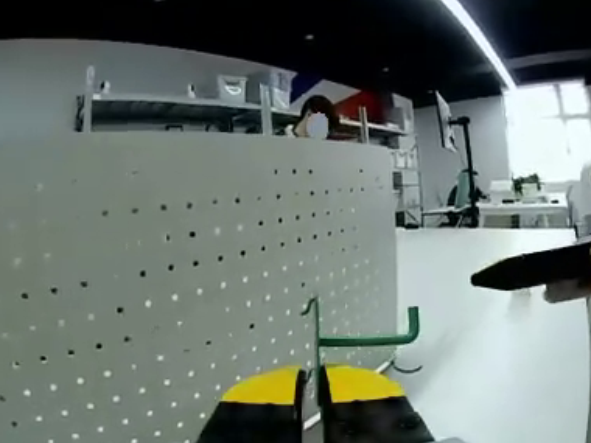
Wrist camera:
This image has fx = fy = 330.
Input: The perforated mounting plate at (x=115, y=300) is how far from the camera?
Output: The perforated mounting plate at (x=115, y=300) sits about 23.0 centimetres away.
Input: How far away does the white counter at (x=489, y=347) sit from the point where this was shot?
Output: 50.5 centimetres or so.
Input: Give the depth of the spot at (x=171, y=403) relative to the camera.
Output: Somewhere near 25.9 centimetres.
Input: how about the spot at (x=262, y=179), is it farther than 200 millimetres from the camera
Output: Yes.
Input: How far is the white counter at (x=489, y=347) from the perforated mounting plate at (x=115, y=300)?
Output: Close to 59.8 centimetres.
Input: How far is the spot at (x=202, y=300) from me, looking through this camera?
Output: The depth is 28.7 centimetres.
